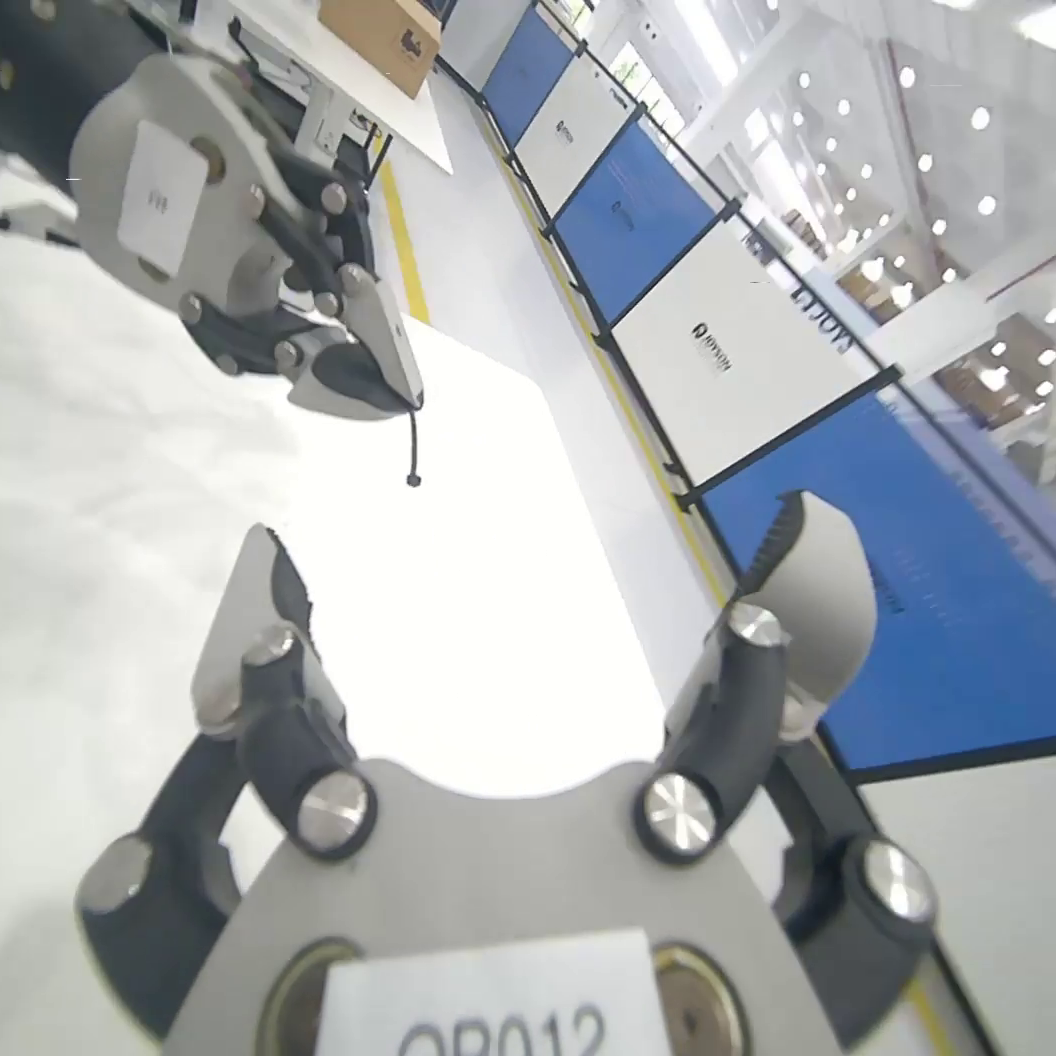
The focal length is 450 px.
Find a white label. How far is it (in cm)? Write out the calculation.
Location: (165, 174)
Edges: (145, 260), (175, 137)
Size in the image = √((175 − 145)² + (260 − 137)²) = 127 px
Real size ≈ 5.2 cm
Distance from the camera = focal length × real size ÷ size in the image = 450 × 5.2 ÷ 127 = 18.4 cm
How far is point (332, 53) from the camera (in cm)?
108.8
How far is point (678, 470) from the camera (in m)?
2.596
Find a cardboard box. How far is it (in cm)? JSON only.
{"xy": [396, 34], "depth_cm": 118.9}
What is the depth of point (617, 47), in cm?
454.5
